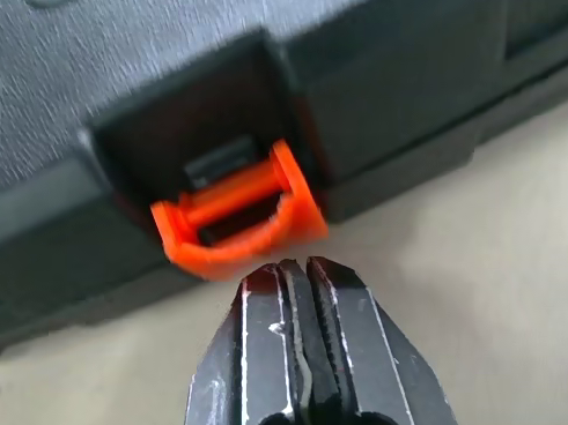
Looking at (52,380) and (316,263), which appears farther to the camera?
(52,380)

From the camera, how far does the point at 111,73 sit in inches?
3.20

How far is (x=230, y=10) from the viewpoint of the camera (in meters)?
0.078

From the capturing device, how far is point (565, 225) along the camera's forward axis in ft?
0.334

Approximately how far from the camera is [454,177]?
112 millimetres

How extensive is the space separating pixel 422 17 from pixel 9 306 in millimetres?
99

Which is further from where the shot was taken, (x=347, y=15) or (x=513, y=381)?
(x=513, y=381)

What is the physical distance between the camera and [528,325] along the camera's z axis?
0.313 ft

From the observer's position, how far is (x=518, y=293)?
0.098m

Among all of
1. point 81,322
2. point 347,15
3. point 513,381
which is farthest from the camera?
point 81,322

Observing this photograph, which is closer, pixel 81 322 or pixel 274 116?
pixel 274 116

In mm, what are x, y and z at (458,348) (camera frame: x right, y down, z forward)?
(36, 28, 96)

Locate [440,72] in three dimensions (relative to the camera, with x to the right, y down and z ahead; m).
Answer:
(0.026, -0.024, 0.080)

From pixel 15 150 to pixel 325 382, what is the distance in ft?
0.224

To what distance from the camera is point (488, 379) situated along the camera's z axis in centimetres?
9.3

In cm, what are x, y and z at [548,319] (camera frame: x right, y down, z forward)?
(5.3, 2.2, 9.5)

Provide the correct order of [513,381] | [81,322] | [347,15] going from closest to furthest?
1. [347,15]
2. [513,381]
3. [81,322]

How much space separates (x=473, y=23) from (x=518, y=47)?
0.048 ft

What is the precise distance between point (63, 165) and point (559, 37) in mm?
90

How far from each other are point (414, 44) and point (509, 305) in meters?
0.058

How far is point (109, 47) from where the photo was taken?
8.4 centimetres

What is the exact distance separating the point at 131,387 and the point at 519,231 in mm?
100

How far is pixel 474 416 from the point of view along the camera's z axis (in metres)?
0.091
